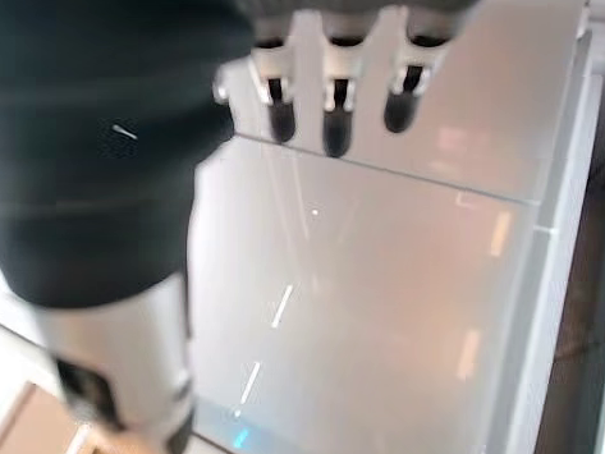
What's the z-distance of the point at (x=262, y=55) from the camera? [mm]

148

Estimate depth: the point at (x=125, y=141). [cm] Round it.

5

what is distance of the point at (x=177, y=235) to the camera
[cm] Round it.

7

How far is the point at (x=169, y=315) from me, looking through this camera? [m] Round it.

0.07

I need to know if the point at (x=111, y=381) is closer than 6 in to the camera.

yes

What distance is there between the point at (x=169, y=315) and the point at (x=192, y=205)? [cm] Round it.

2

